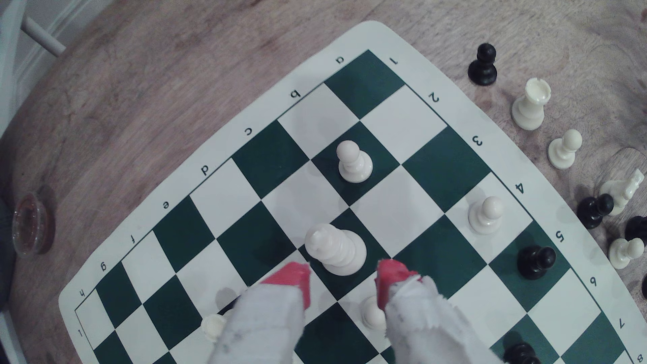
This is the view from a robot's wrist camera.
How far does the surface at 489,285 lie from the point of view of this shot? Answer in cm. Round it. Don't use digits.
twenty centimetres

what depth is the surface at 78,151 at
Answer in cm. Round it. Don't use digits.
twenty-nine centimetres

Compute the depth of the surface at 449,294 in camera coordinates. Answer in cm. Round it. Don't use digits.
twenty-one centimetres

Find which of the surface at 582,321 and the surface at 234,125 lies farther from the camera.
the surface at 234,125

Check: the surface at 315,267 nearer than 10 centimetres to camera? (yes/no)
no

